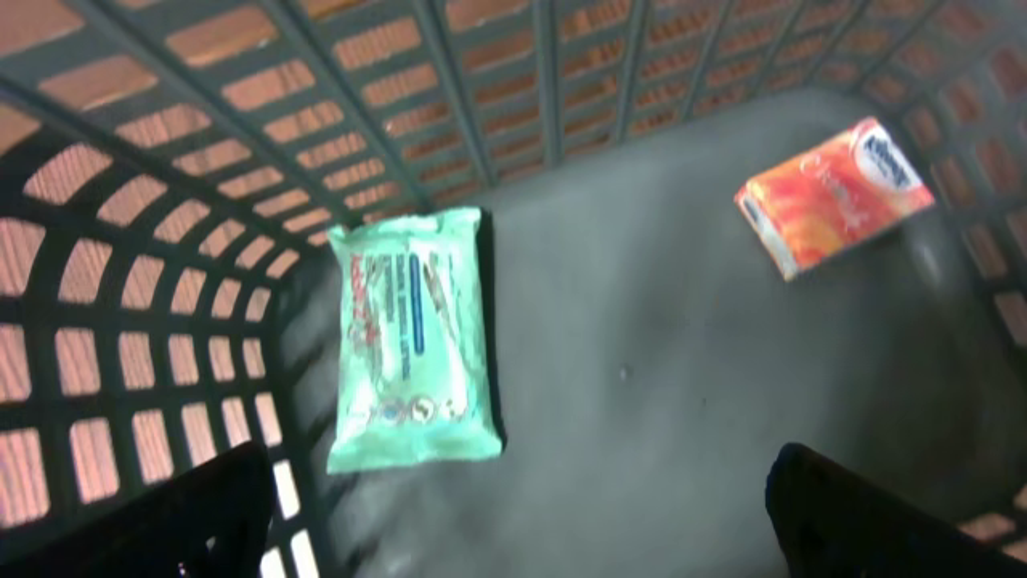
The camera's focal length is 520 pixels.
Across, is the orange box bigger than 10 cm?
nope
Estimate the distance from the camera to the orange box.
about 24.9 cm
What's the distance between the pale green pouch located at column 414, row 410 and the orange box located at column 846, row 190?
about 23.5 cm
